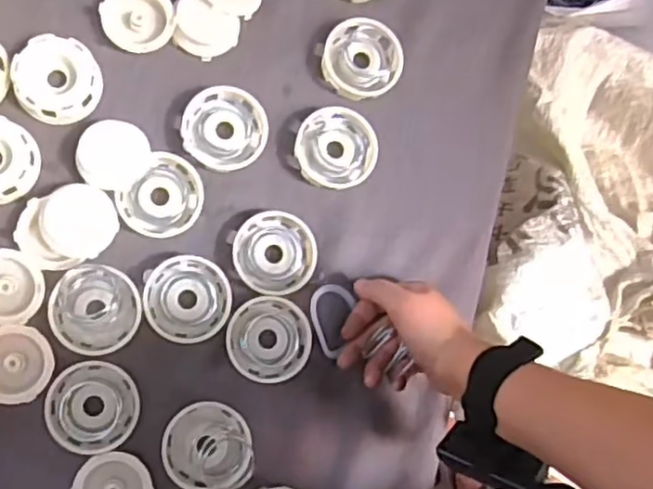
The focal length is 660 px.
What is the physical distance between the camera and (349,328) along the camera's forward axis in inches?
19.55

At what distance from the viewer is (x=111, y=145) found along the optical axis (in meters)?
0.47

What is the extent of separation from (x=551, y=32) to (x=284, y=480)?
46.5 centimetres

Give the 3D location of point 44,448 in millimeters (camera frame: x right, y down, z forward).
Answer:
(-190, 137, 430)

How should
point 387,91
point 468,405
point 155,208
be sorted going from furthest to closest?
1. point 387,91
2. point 155,208
3. point 468,405

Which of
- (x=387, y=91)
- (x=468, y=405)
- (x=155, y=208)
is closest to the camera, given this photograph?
(x=468, y=405)

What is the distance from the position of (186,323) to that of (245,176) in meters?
0.12

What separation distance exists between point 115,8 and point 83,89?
0.07 meters

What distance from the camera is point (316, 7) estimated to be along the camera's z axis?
52.6 centimetres

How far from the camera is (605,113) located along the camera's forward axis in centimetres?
64.8

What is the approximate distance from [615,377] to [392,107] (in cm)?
30.9

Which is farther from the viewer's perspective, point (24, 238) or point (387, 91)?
point (387, 91)

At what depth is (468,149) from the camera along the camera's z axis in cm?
53.5

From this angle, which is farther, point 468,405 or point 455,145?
point 455,145

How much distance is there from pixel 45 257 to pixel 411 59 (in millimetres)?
319

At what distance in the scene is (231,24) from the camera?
0.49 m

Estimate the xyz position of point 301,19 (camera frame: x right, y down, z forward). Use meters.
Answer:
(-0.021, -0.176, 0.521)

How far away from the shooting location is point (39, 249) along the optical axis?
453 millimetres

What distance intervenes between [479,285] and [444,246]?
0.04 meters

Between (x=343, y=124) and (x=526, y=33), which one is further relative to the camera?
(x=526, y=33)

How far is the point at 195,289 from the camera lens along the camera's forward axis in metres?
0.47

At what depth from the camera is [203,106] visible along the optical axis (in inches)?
19.16

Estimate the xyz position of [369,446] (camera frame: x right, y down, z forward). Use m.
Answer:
(0.031, 0.150, 0.495)
